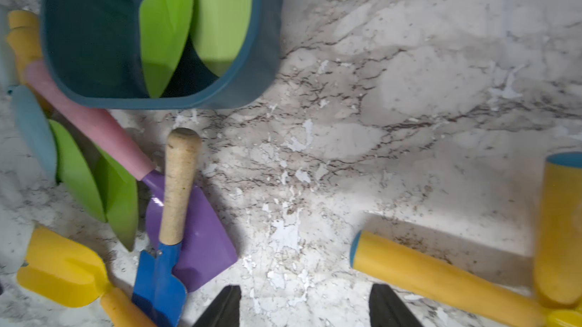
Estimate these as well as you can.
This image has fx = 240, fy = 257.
1. To bring the blue end cap at column 572, row 162 into the middle of the view after focusing on the pink handle, should I tell the operator to pan left or right?
right
2. If the camera may only move in a straight line, which of the green shovel at column 166, row 8 or the blue end cap at column 572, row 162 is the longer trip to bump?
the green shovel
3. If the green shovel at column 166, row 8 gets picked up only if it is not farther from the camera than the blue end cap at column 572, row 162, does the green shovel at column 166, row 8 get picked up?
no
4. Which way could the green shovel at column 166, row 8 slide in the image and risk hitting the blue end cap at column 572, row 162, left or right?
right
5. To bring the pink handle and the gripper together by moving only the gripper, which way should it go in the camera view: right or left?
left
